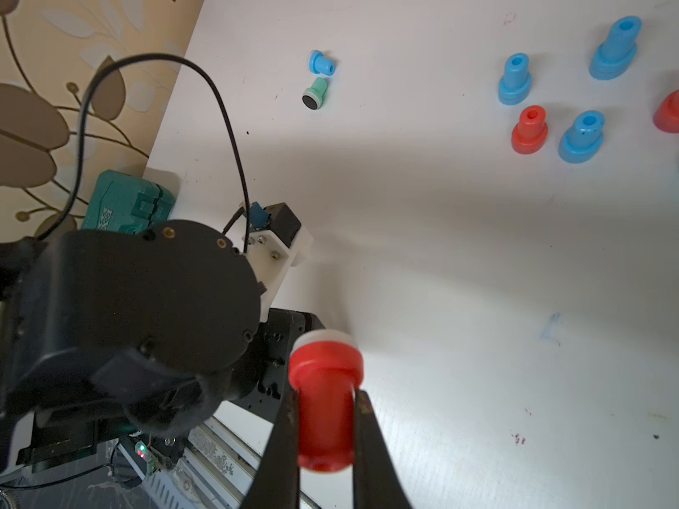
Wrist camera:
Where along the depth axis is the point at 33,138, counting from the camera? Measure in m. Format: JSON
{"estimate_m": 0.470}
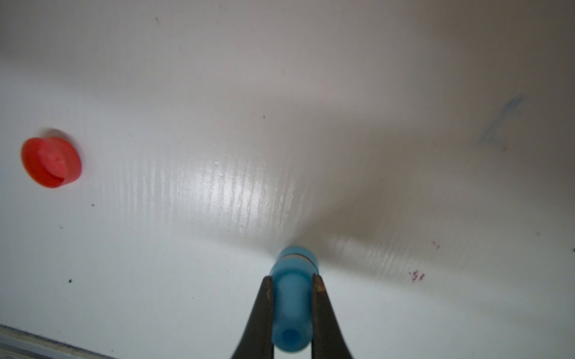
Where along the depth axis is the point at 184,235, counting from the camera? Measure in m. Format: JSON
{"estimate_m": 0.120}
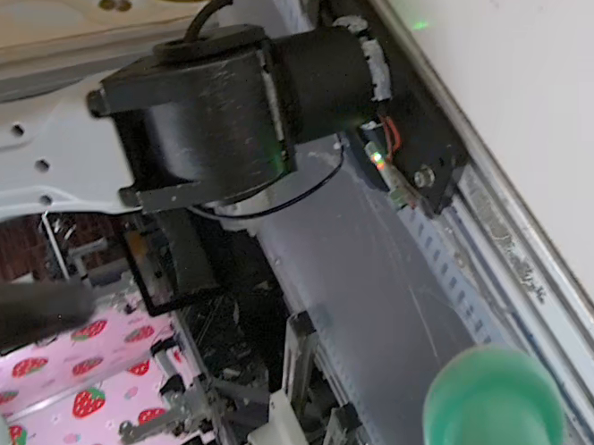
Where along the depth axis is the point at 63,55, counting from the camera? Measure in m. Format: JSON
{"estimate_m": 0.705}
